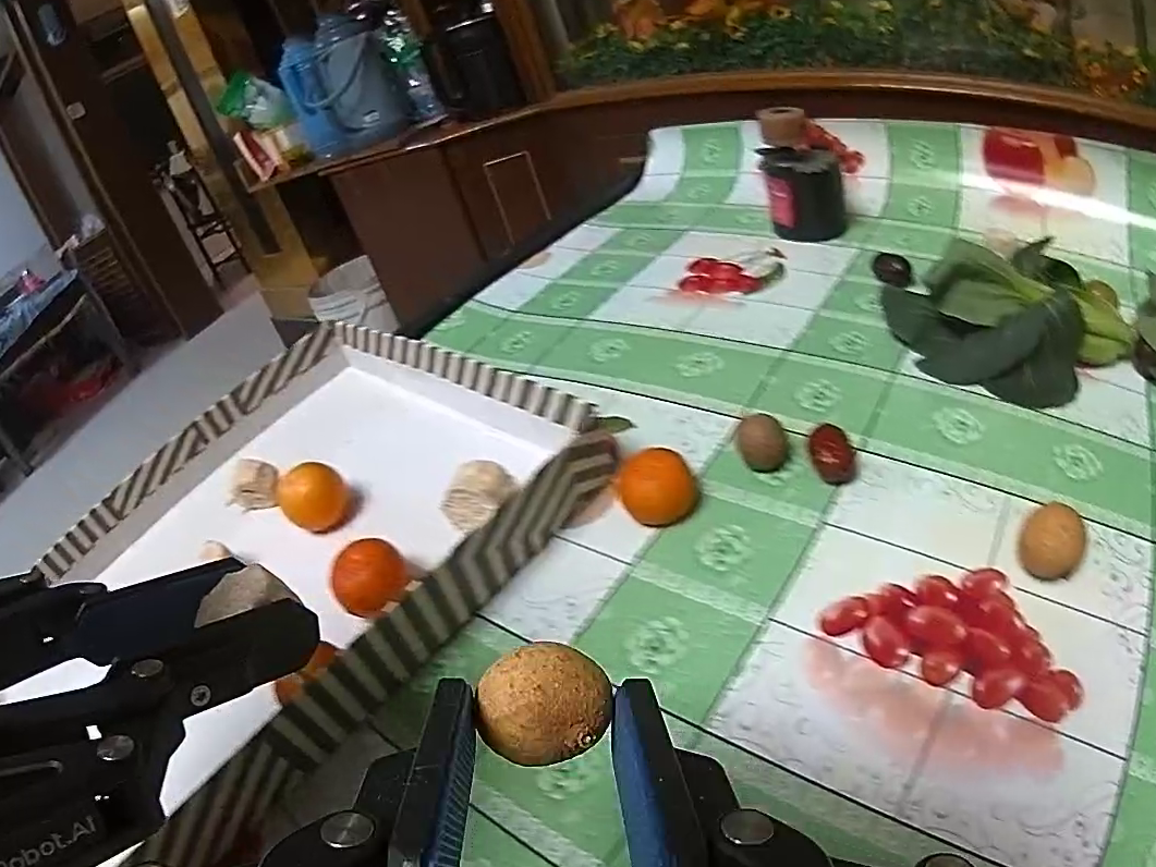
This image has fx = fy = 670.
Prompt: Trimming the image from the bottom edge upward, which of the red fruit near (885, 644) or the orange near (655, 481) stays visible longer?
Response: The orange

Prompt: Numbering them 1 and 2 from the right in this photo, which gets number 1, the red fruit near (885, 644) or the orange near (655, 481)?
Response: The red fruit

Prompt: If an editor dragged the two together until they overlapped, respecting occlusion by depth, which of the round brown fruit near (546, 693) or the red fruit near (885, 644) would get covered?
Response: The red fruit

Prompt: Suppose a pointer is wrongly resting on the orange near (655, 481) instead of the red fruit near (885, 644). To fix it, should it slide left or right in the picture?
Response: Right

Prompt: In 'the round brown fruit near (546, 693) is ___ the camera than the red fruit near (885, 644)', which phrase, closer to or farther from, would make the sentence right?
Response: Closer to

